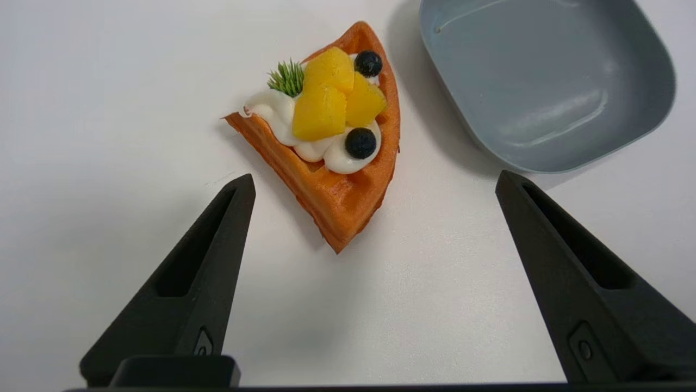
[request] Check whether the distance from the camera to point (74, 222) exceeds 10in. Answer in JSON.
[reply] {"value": false}
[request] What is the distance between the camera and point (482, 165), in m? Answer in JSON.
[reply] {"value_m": 0.200}
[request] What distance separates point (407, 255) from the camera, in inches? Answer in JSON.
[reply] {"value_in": 7.3}
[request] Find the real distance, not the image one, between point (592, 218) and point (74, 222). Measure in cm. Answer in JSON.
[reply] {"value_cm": 27.7}
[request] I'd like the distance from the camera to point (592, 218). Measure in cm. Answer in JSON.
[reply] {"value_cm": 19.9}
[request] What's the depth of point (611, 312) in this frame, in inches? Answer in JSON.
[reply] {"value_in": 2.8}
